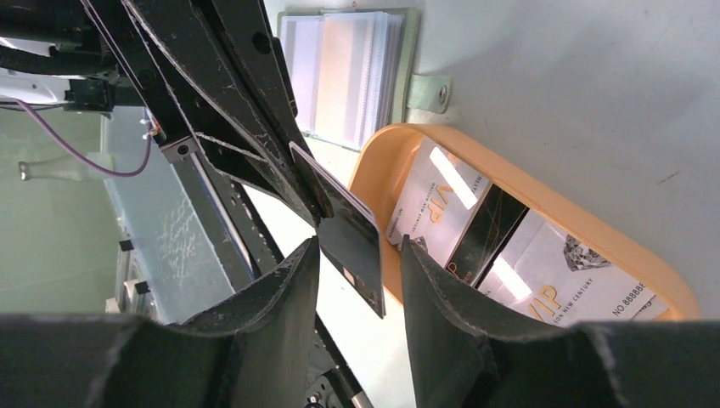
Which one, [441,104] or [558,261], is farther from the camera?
[441,104]

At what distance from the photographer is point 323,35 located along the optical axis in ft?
0.935

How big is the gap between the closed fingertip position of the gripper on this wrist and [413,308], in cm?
4.6

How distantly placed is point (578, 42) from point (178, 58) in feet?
0.595

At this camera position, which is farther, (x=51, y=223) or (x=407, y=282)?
(x=51, y=223)

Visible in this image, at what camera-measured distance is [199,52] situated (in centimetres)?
14.4

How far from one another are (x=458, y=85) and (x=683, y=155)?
0.117m

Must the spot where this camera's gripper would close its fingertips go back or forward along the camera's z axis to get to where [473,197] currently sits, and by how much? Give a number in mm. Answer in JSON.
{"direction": "forward", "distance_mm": 62}

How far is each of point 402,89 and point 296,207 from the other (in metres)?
0.125

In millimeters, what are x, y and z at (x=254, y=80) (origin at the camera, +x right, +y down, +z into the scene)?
(-46, -52, 154)

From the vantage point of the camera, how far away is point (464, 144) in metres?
0.197

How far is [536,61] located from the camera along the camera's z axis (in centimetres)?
19.1

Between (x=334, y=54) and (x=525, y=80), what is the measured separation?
0.144 m

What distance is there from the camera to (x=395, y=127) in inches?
8.28

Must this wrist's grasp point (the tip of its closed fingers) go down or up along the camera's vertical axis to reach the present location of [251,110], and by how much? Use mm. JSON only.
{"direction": "up", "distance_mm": 56}

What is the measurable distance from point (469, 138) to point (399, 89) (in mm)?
68

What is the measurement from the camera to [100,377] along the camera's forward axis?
0.030 m

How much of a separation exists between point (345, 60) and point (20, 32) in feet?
0.598

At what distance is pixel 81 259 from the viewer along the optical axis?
1.473 metres

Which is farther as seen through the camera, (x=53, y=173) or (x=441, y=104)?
(x=53, y=173)

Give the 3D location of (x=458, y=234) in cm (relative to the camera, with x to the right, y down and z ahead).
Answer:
(5.8, 1.8, 22.2)

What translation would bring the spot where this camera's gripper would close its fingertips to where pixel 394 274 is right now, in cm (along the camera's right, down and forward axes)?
(2.3, 3.0, 9.7)

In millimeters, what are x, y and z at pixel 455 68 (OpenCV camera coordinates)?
(57, -83, 224)

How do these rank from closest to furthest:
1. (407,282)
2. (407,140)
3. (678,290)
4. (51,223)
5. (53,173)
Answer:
(407,282)
(678,290)
(407,140)
(53,173)
(51,223)

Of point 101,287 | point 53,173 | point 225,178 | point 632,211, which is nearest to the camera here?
point 632,211

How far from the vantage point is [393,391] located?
12.11 inches

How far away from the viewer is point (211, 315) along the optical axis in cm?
7.5
